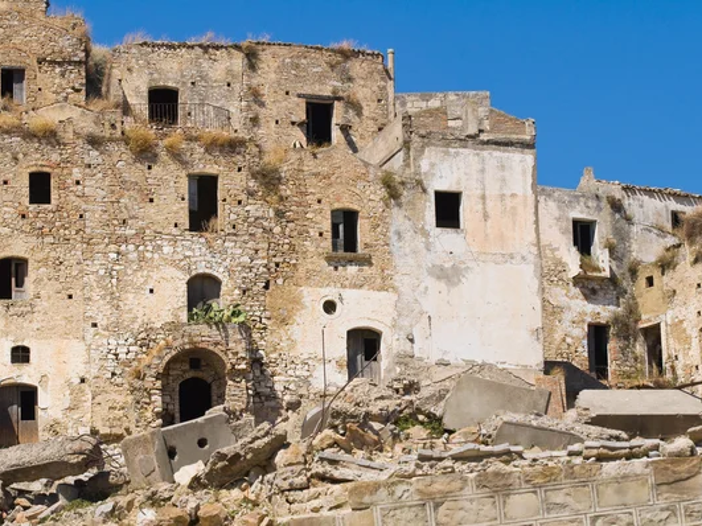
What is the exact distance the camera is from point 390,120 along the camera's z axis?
5106cm

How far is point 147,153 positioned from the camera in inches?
1705

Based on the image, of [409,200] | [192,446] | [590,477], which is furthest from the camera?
[409,200]

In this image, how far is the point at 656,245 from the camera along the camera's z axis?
51783 millimetres

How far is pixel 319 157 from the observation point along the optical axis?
146 feet

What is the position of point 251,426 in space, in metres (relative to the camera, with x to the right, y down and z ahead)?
(-2.35, 3.86, 40.20)

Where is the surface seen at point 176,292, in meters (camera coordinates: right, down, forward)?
(-4.36, 0.74, 42.47)

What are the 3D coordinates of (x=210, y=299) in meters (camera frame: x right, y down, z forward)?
(-3.55, 0.92, 42.99)

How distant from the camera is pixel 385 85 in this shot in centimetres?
5174

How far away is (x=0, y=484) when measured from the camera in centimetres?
3552

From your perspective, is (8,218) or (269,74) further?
(269,74)

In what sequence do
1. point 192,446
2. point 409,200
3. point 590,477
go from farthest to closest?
point 409,200
point 192,446
point 590,477

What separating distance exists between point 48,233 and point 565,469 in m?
17.6

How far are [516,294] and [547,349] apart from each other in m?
4.48

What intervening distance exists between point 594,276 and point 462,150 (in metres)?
7.31

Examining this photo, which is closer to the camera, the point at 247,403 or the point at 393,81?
the point at 247,403

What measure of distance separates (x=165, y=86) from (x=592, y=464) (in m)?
23.9

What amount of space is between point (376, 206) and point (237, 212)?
3.67 meters

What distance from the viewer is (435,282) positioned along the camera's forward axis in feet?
144

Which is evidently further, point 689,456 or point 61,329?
point 61,329

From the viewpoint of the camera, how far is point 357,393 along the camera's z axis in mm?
37781

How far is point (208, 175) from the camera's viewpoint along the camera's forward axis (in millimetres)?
43619

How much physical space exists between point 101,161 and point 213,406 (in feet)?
22.7
